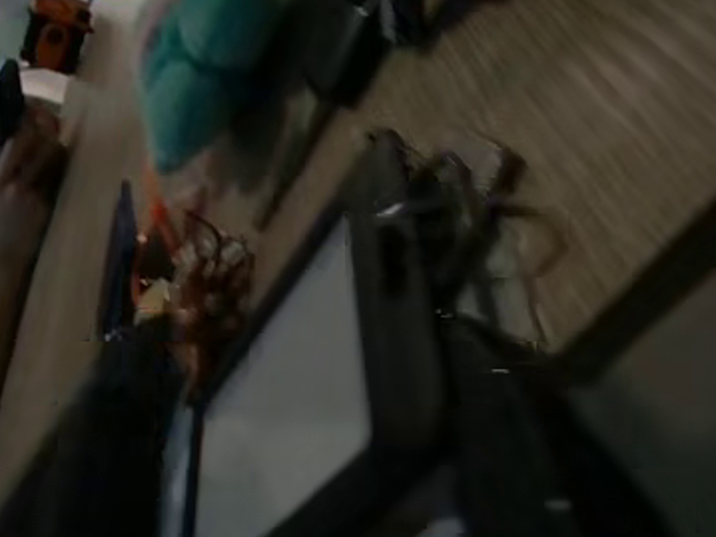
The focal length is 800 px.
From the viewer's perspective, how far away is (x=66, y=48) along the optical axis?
959 mm

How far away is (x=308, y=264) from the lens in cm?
13.9

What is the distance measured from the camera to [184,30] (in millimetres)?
225

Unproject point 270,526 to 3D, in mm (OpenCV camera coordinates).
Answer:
(-13, 39, 124)

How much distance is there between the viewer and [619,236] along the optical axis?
0.103 meters

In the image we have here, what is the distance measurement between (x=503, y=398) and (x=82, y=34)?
0.988 metres

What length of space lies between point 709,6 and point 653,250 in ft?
0.096

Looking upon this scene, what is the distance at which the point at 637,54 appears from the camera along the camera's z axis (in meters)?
0.108

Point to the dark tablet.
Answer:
(300, 426)

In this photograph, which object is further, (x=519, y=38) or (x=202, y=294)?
(x=202, y=294)

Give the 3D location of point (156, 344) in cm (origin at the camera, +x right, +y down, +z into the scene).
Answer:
(-2.6, 1.0, 10.4)

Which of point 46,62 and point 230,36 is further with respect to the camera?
point 46,62

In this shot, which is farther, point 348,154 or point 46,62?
point 46,62

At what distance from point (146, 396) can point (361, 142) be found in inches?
3.83

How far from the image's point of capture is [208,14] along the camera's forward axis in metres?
0.221

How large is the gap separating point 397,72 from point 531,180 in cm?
6.0

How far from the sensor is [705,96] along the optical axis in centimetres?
9.7

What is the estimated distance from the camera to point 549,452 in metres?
0.079
